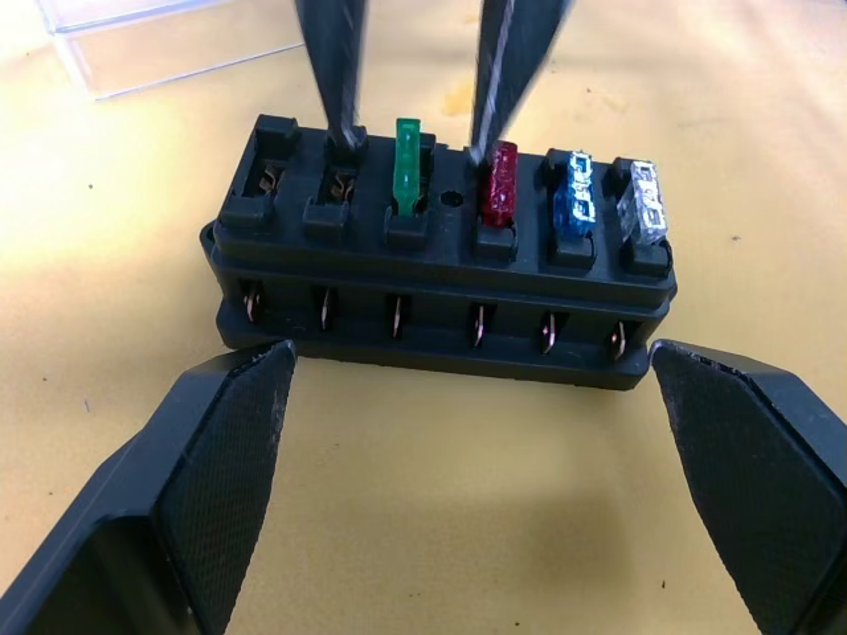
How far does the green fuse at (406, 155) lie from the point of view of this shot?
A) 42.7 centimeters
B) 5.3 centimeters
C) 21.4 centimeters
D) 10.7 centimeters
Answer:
D)
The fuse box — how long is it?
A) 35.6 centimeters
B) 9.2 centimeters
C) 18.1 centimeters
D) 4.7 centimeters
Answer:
B)
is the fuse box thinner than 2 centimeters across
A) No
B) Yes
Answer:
A)
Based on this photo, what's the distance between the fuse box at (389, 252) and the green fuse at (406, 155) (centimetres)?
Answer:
2.1 centimeters
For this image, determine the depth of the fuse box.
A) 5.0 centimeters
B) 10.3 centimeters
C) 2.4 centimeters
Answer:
B)
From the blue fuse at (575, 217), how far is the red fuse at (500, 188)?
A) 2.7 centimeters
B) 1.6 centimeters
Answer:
B)
